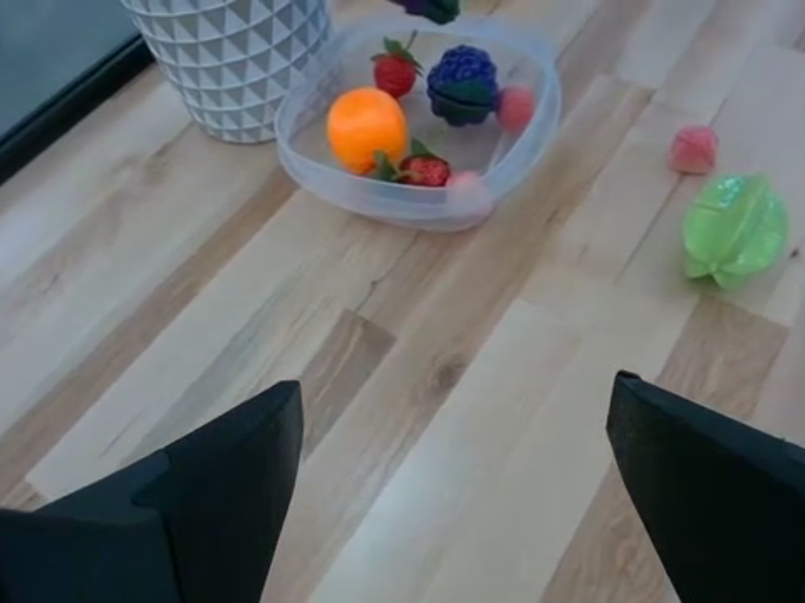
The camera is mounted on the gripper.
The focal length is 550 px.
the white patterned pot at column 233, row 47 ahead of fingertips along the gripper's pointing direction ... 29 centimeters
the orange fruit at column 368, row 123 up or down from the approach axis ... up
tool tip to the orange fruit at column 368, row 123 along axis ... 26 centimeters
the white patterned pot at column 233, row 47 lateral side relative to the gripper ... left
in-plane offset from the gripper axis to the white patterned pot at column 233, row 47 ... 12 centimeters left / 9 centimeters up
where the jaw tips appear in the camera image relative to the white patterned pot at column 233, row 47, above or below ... below
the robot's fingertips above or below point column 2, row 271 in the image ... below
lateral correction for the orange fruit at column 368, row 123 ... 3 centimeters left
